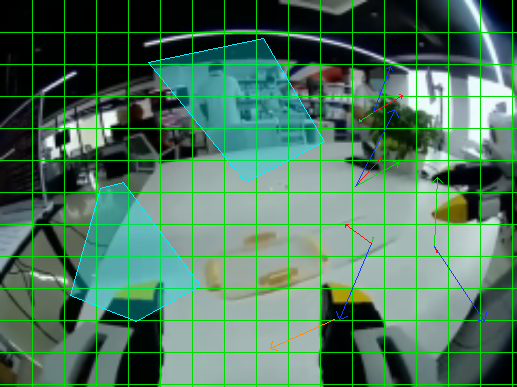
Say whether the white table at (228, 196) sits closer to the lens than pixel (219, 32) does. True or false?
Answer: true
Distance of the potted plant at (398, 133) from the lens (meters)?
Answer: 0.62 m
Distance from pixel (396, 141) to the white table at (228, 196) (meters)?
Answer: 0.68 m
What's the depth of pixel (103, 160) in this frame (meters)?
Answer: 3.23 m
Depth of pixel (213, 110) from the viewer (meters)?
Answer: 2.29 m
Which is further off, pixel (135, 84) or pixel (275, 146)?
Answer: pixel (135, 84)
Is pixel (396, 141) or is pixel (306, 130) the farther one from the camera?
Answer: pixel (306, 130)
